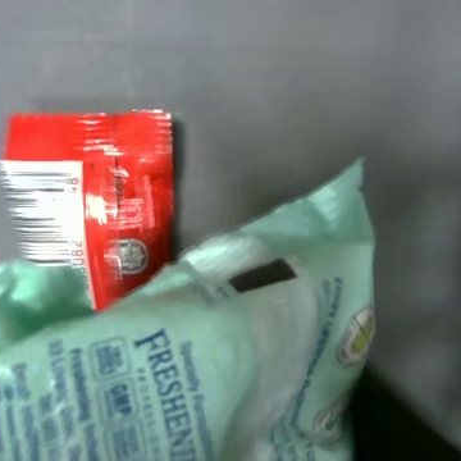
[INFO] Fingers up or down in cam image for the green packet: Up
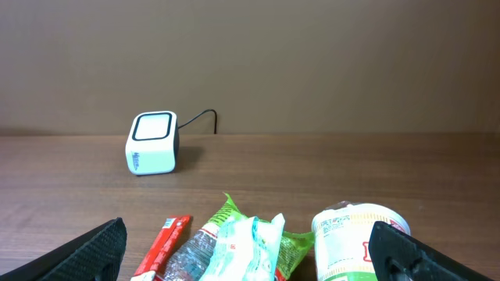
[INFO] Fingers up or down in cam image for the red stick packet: Down
